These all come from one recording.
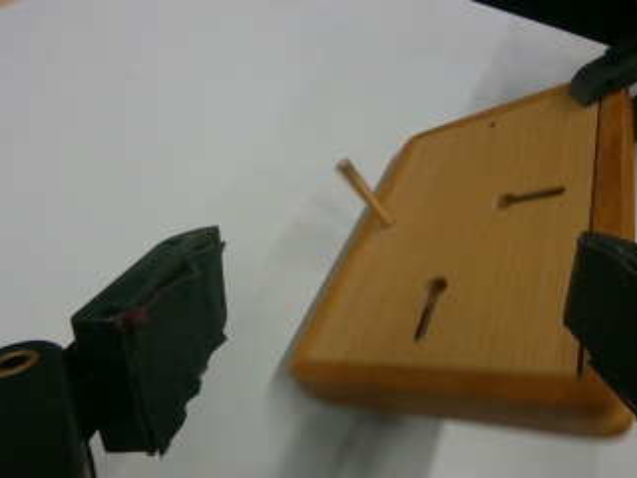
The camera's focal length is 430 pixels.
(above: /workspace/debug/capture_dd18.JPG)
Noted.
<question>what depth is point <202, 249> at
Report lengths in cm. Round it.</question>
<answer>Around 9 centimeters.</answer>
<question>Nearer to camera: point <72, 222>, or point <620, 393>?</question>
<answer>Point <620, 393> is closest.</answer>
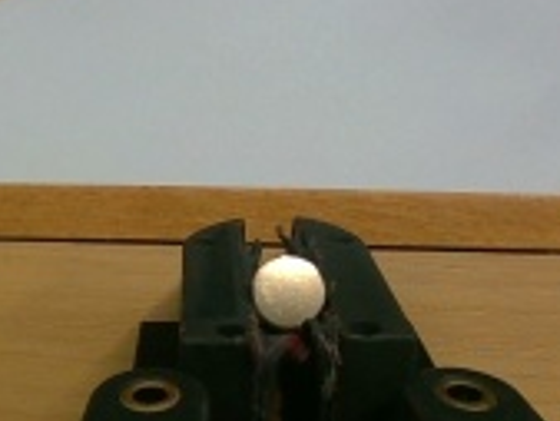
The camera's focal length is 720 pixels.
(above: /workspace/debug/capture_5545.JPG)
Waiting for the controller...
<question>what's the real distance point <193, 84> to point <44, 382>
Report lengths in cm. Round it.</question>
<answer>The distance is about 27 centimeters.</answer>
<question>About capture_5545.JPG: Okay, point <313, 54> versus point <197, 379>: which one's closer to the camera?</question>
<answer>Point <197, 379> is the nearer one.</answer>
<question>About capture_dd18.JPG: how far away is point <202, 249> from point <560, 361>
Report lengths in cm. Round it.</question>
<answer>I'd say 10 centimeters.</answer>
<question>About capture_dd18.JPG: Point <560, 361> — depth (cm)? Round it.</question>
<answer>11 centimeters.</answer>
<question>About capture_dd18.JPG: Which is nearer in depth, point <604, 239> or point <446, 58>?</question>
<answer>Point <604, 239>, I think.</answer>
